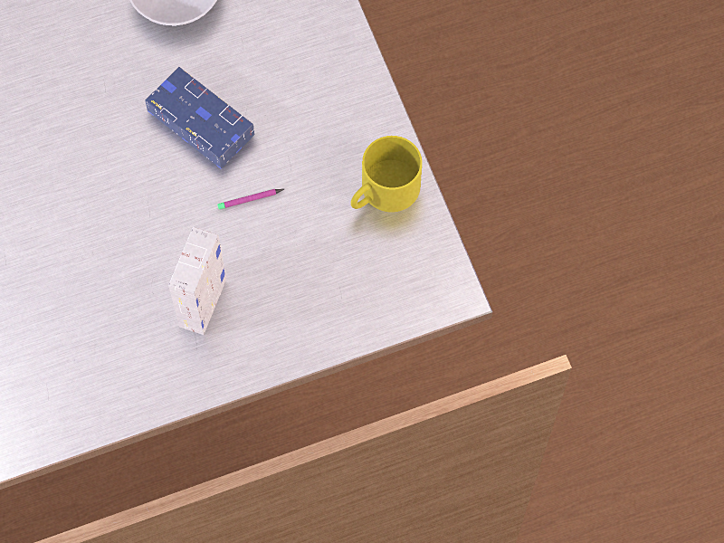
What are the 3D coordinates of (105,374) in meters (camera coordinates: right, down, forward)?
(-0.379, 0.152, 2.644)

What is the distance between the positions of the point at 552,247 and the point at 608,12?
0.561 m

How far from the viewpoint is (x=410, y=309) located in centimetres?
268.4

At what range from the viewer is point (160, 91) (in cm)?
278.4

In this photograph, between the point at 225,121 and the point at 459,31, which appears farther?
the point at 459,31

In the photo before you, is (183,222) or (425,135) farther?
(425,135)

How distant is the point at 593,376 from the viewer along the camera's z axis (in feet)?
11.385

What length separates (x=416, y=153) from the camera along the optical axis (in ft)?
8.874

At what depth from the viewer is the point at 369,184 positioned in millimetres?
2687

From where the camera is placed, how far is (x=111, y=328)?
2.672 m

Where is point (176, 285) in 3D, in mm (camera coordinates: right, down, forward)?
(-262, 20, 2519)

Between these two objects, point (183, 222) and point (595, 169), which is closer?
point (183, 222)

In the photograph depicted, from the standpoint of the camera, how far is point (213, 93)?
2.783 meters

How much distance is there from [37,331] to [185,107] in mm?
416

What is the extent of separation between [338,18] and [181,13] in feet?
0.831

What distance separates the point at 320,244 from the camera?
272.5 cm

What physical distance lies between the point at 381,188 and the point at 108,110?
46.8cm
